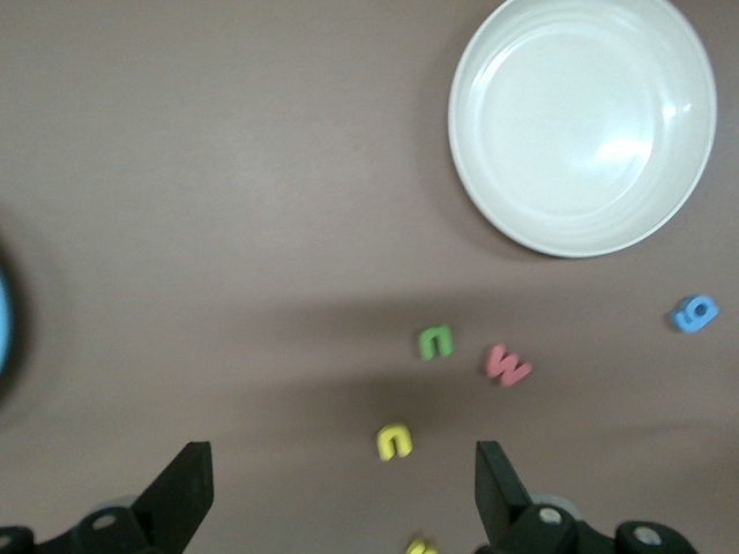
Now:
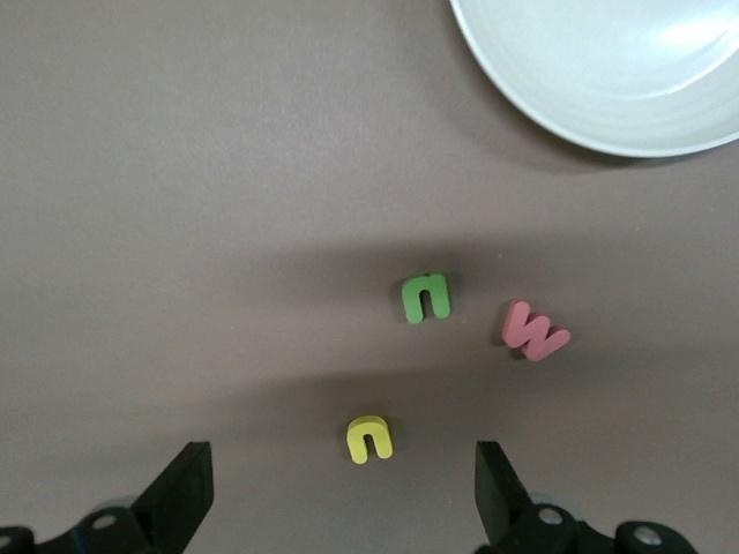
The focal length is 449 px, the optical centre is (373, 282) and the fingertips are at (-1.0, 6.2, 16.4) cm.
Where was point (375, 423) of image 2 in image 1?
[400, 428]
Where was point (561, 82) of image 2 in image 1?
[521, 207]
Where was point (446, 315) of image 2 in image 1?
[448, 354]
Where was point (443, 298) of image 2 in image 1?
[448, 342]
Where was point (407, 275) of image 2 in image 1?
[423, 326]
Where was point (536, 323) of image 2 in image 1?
[508, 359]
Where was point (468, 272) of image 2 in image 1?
[463, 325]
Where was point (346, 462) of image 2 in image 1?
[376, 460]
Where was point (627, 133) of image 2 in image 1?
[562, 239]
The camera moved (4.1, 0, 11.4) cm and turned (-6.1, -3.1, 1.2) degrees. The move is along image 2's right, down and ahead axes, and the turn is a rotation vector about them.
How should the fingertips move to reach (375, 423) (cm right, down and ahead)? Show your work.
In image 1: (400, 428)
Lens distortion: small
Without the rotation = (400, 428) rotated by (6.1, 3.1, -1.2) degrees = (426, 376)
Shift in x = 426 - 375 = 51 px
Pixels from centre = 426 - 373 = 53 px
Depth = (focal length * move right - pixels from centre * move ahead) / shift = (449 * 4.1 - 53 * 11.4) / 51 = (1840.9 - 604.2) / 51 = 1236.7 / 51 = 24.2 cm
Right of the camera = (x - centre x) * depth / focal length = (375 - 373) * 24.2 / 449 = 0.1 cm
Down from the camera = (y - centre y) * depth / focal length = (423 - 282) * 24.2 / 449 = 7.6 cm
Offset = (right, down, depth) - fingertips = (0.1, 7.6, 24.2) - (-1.0, 6.2, 16.4) = (1.1, 1.4, 7.8) cm
Is that point where the fingertips would close? no
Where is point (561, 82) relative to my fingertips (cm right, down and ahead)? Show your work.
In image 1: (521, 207)
Lens distortion: small
Without the rotation = (521, 207) rotated by (6.1, 3.1, -1.2) degrees = (550, 151)
Shift in y = 151 - 82 = 69 px
Pixels from centre = 151 - 282 = -131 px
Depth = (focal length * move down - pixels from centre * move ahead) / shift = (449 * 0 - (-131) * 11.4) / 69 = (0 - (-1493.4)) / 69 = 1493.4 / 69 = 21.6 cm
Right of the camera: about 9.2 cm
Down from the camera: about -9.7 cm
Offset = (right, down, depth) - fingertips = (9.2, -9.7, 21.6) - (-1.0, 6.2, 16.4) = (10.2, -15.9, 5.2) cm
Is that point where the fingertips would close? no
